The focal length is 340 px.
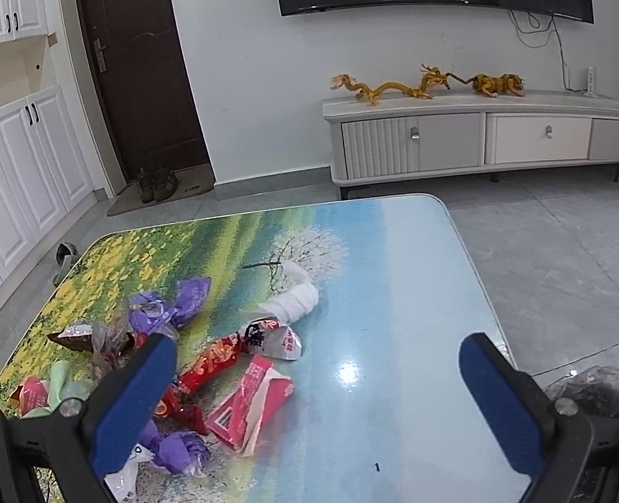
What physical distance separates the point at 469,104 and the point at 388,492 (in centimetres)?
130.9

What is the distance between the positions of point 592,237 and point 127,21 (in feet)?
9.301

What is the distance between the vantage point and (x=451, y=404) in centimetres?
21.4

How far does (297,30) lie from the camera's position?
1212 mm

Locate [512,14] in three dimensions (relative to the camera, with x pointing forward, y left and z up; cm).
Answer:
(106.8, -94.5, 109.8)

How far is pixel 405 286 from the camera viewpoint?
32.2cm

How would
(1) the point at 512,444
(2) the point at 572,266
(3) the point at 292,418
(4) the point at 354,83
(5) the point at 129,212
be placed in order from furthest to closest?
(5) the point at 129,212 → (4) the point at 354,83 → (2) the point at 572,266 → (3) the point at 292,418 → (1) the point at 512,444

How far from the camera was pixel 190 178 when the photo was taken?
2.084m

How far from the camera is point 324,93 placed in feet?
4.524

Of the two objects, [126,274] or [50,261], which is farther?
[50,261]

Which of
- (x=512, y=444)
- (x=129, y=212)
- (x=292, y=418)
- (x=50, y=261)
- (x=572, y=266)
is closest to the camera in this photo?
(x=512, y=444)

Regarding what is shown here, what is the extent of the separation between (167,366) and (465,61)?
5.356 feet

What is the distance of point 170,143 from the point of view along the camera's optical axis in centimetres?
214.7

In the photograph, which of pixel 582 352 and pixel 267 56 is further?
pixel 267 56

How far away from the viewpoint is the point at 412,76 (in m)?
1.303

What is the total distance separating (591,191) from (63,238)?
3.005m

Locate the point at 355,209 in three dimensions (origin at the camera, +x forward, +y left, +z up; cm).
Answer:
(45.6, -6.2, 5.7)

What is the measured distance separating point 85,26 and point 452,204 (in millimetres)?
2623

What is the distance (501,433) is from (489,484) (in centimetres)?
14.7

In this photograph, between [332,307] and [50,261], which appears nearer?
[332,307]

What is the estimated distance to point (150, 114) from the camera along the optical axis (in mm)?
2024

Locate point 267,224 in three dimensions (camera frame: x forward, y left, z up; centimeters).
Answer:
(46.7, 5.8, 3.7)

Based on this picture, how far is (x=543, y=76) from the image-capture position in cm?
122.4
